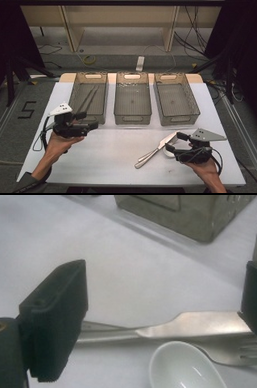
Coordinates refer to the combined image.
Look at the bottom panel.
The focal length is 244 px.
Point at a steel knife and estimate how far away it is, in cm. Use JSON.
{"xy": [186, 327], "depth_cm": 18.4}
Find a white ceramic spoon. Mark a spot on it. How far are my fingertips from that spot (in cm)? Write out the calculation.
Where the fingertips would meet: at (161, 272), depth ≈ 11.2 cm
White ceramic spoon: at (182, 370), depth ≈ 16.5 cm
Ahead = object depth - fingertip depth = 16.5 - 11.2 = 5.3 cm
Right of the fingertips ≈ 1.8 cm
Down from the fingertips ≈ 7.0 cm
Total distance = √(ahead² + right² + down²) = √(5.3² + 1.8² + 7.0²) = 9.0 cm
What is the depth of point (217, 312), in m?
0.184
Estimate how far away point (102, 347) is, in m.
0.199
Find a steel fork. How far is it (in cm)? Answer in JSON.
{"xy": [235, 351], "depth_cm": 17.6}
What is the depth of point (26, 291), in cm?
25.6
